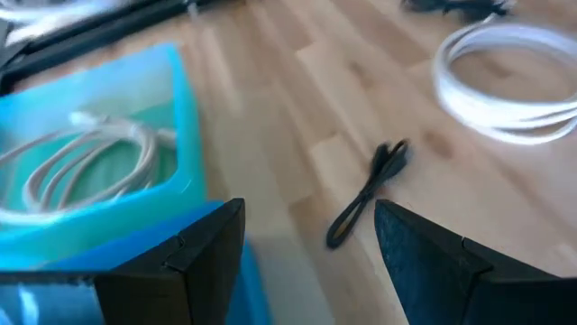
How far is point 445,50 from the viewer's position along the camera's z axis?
1.012 feet

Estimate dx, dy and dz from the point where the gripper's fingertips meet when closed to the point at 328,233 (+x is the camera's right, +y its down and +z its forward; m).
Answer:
(0.022, 0.038, 0.136)

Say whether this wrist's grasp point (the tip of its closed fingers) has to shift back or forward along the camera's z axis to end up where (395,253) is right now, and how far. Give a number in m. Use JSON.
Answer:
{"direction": "back", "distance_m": 0.019}

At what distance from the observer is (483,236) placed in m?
0.226

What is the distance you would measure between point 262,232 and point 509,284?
22.3 cm

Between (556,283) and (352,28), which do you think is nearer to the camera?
(556,283)

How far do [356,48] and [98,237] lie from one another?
351 mm

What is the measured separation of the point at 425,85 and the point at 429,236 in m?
0.286

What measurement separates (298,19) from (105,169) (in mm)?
327

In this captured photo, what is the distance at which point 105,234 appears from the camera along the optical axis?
258 mm

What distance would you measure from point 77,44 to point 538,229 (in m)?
0.643

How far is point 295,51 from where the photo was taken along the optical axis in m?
0.389

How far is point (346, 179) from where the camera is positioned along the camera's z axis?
27.4 centimetres

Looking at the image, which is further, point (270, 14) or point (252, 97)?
point (270, 14)

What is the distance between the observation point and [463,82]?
0.309 metres

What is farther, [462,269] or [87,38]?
[87,38]

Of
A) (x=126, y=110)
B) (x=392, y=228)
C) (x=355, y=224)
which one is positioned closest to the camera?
(x=392, y=228)

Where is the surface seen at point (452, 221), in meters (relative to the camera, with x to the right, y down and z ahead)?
(0.132, 0.046, 0.236)

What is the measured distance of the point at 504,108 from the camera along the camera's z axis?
250 millimetres

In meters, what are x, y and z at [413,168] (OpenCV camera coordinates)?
(0.113, 0.003, 0.267)

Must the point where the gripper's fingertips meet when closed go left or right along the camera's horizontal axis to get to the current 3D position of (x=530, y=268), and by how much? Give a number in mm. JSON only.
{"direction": "right", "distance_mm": 40}

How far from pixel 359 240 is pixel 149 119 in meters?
0.291

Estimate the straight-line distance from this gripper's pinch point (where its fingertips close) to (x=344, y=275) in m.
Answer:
0.142

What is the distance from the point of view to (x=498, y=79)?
0.992ft

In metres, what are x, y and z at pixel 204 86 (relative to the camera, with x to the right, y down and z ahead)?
(-0.114, -0.104, 0.384)

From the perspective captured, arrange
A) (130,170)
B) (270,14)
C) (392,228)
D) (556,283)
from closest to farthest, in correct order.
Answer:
1. (556,283)
2. (392,228)
3. (130,170)
4. (270,14)

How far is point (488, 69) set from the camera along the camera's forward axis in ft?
1.024
